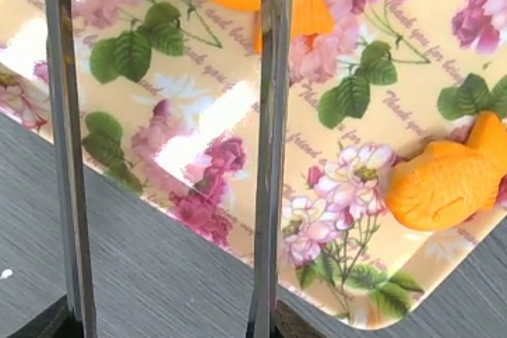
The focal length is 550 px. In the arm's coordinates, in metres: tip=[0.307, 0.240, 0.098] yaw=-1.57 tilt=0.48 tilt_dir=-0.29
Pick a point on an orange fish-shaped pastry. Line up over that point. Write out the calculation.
Orange fish-shaped pastry: at (437, 189)
Going straight down, the gripper lands at: (146, 202)
Gap right in the picture ~ 0.115 m
Gap up in the picture ~ 0.008 m
Picture right, in the arm's axes = (cos(yaw), sin(yaw)) = (cos(-1.57), sin(-1.57)) = (0.001, -1.000)
Picture up, in the arm's axes = (-sin(yaw), cos(yaw)) = (1.000, 0.001)
Move = gap right * picture right + gap up * picture up = 0.115 * (0.001, -1.000) + 0.008 * (1.000, 0.001) = (0.008, -0.115) m
Goal = tip + move = (0.307, 0.240) + (0.008, -0.115) = (0.315, 0.125) m
Length of the move = sqrt(0.008**2 + (-0.115)**2) = 0.115 m
Lined up to begin with (within 0.02 m)? 0.115 >= 0.02, so no
